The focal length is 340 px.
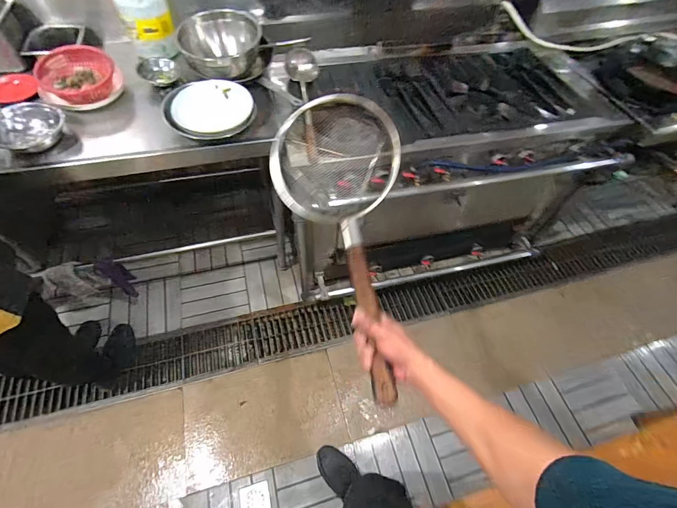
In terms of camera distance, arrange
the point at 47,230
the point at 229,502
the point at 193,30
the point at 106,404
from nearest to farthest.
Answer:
the point at 193,30 → the point at 229,502 → the point at 106,404 → the point at 47,230

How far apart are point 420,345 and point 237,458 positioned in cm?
90.0

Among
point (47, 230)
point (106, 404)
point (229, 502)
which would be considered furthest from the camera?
point (47, 230)

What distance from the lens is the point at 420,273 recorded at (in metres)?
1.636

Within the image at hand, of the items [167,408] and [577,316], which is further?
[577,316]

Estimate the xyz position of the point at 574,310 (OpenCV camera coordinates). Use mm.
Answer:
(1132, 273, 1614)

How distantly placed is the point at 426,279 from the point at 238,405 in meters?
1.019

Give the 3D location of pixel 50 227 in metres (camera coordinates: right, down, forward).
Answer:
(-1.270, -0.117, 1.481)

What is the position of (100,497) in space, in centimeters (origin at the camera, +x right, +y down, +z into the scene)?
(-80.7, 82.4, 113.8)

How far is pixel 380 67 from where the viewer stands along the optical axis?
1253 millimetres

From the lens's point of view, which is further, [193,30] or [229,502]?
[229,502]

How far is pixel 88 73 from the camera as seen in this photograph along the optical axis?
102.3cm

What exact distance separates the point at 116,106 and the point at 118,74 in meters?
0.094

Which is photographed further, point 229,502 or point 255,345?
point 255,345

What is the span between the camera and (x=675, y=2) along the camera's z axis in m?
1.672

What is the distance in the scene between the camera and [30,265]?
120.8 centimetres

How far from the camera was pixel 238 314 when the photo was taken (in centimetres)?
155.4

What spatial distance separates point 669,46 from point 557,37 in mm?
523

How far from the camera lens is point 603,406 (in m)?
1.486

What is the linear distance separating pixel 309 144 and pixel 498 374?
50.77 inches

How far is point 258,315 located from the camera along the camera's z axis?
1.548 m

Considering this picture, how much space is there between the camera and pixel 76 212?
1537mm

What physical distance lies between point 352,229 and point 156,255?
4.148 feet
